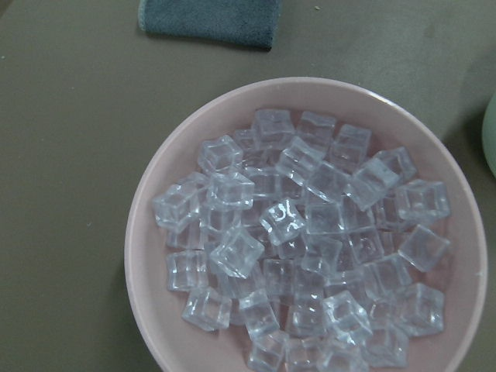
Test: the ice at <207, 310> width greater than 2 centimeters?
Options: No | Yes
Yes
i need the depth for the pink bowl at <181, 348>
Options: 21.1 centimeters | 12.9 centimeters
21.1 centimeters
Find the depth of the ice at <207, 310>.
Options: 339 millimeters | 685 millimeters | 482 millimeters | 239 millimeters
239 millimeters
